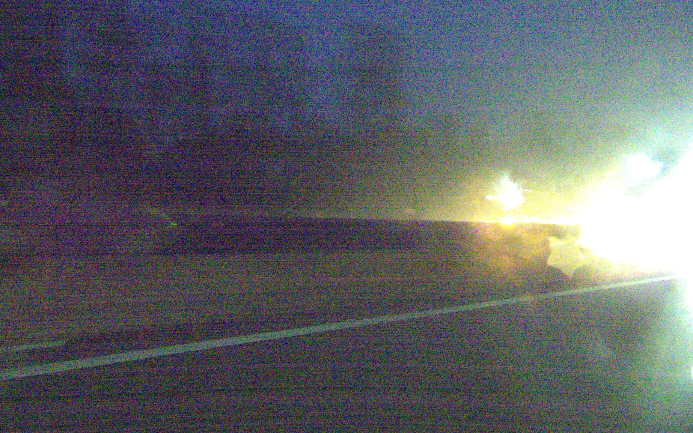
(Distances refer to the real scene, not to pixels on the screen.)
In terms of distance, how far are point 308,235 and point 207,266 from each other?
8.06 ft

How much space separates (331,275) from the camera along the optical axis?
6674 mm

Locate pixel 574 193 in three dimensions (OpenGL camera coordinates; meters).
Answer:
(25.40, 2.50, -40.76)

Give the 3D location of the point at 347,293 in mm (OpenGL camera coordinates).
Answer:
(15, -1335, -6617)

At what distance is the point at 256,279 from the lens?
5.99 meters

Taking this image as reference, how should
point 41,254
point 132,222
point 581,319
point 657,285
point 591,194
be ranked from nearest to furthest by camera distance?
point 41,254, point 581,319, point 132,222, point 657,285, point 591,194

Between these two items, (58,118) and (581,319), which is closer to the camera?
(581,319)

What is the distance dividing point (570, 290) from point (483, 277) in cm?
188

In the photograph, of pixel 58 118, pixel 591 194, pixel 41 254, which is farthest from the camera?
pixel 591 194

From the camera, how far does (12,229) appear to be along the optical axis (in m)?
5.70

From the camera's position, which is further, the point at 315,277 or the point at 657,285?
the point at 657,285

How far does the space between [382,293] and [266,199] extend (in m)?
37.8

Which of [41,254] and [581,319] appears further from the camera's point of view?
[581,319]

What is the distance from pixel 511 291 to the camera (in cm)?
764

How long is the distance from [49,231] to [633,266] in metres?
16.1

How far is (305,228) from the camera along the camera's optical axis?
8144 millimetres

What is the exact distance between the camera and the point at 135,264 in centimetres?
515

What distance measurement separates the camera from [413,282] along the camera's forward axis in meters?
7.52

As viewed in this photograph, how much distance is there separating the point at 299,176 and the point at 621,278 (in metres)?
51.3

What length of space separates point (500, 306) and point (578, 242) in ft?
20.1

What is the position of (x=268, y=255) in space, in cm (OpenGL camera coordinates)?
(-130, -62, -612)

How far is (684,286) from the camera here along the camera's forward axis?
890cm

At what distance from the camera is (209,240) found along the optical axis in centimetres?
642
